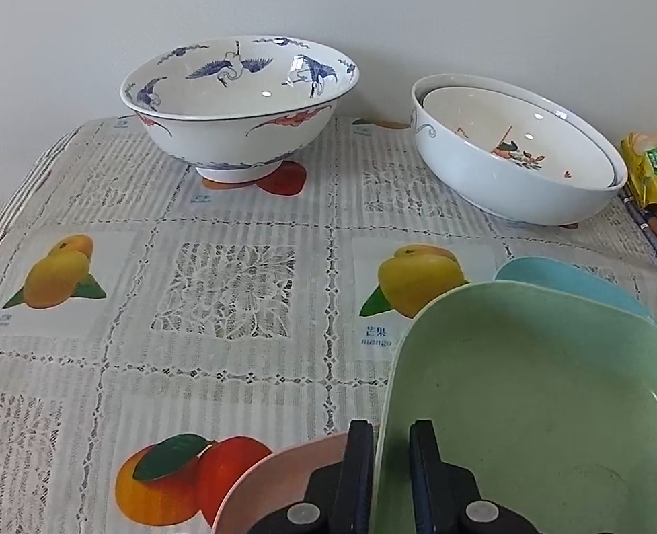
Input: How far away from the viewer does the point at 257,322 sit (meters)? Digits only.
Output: 0.228
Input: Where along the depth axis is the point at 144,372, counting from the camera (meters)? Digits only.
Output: 0.201
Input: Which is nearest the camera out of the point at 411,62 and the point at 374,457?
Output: point at 374,457
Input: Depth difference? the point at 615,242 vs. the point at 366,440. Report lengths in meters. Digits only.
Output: 0.223
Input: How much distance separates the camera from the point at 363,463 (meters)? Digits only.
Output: 0.090
